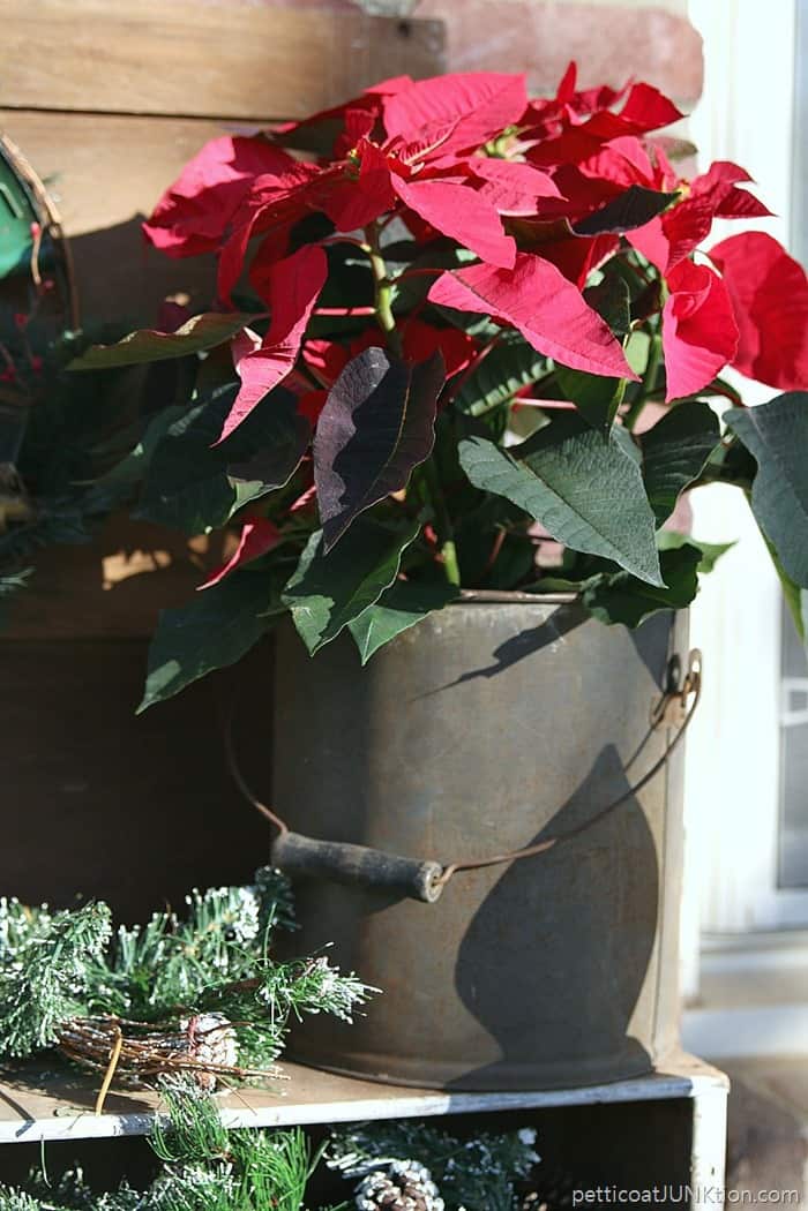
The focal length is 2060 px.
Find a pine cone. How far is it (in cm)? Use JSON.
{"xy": [211, 1045], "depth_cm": 126.6}
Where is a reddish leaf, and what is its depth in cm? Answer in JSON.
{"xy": [538, 311], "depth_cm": 122.1}
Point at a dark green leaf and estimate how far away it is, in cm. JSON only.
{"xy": [574, 489], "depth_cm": 125.2}
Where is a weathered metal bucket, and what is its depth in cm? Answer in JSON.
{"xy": [481, 795], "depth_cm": 130.5}
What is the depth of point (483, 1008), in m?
1.303
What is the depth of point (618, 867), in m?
1.329
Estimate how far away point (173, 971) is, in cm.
133.8
